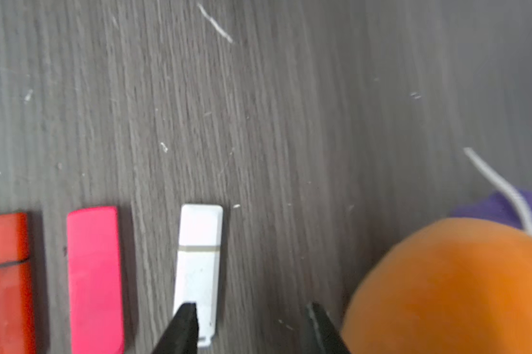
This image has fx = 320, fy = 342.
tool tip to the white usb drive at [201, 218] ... 5 cm
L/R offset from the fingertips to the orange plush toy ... 6 cm right
